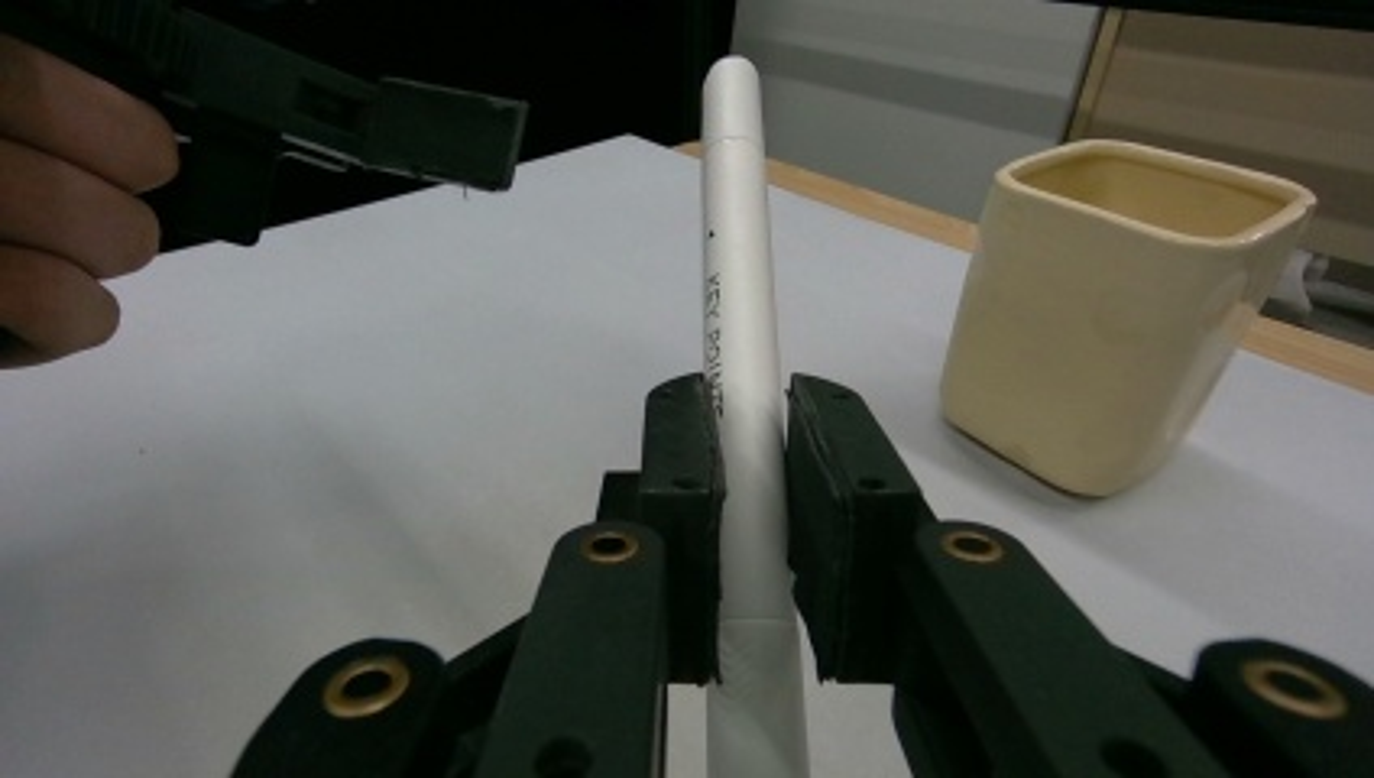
1. Swinging the camera right or left would put the cup farther from the centre of view. Which is it?
left
2. Is less or more of the cup found on the photo's left half than on its right half?
less
